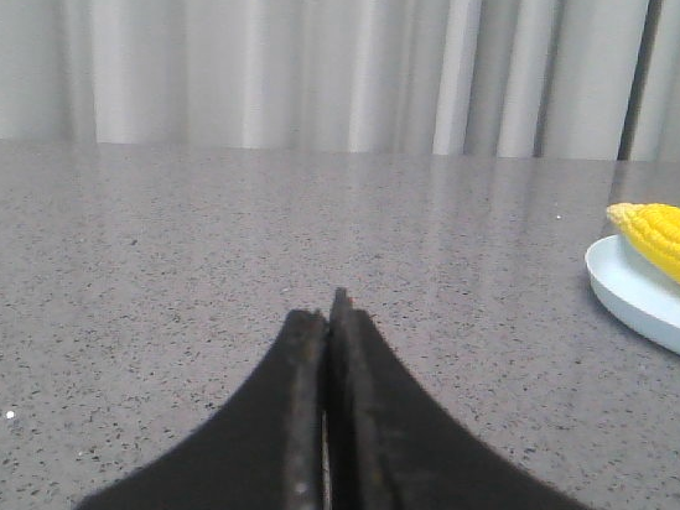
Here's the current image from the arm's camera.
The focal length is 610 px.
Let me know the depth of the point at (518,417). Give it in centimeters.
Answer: 28.0
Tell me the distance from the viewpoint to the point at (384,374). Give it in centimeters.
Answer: 9.3
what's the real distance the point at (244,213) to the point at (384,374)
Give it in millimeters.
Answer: 432
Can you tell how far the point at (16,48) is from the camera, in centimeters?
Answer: 67.7
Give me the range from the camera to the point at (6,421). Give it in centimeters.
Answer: 25.7
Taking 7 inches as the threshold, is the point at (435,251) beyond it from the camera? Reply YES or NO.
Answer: YES
